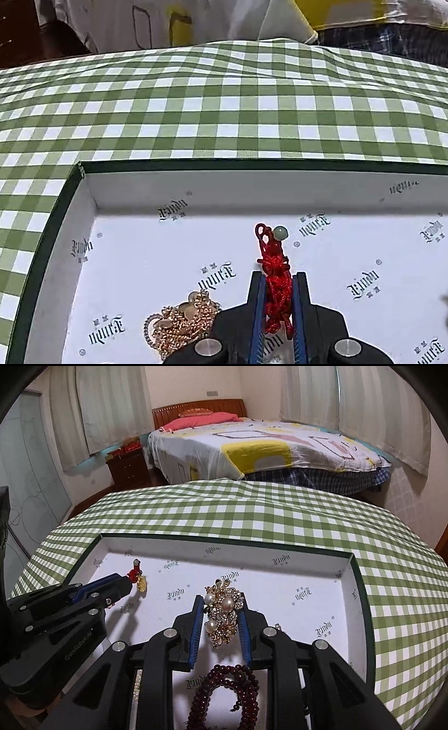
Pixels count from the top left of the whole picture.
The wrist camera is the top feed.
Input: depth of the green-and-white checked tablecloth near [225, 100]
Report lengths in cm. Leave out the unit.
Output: 25.2
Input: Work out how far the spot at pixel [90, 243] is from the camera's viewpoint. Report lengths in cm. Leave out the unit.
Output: 16.9
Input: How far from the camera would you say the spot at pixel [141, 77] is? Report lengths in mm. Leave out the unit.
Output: 285
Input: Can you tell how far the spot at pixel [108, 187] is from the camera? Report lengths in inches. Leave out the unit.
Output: 6.8
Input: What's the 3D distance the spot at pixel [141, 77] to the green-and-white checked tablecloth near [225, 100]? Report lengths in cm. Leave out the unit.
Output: 8.8
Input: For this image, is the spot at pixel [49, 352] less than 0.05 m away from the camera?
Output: No
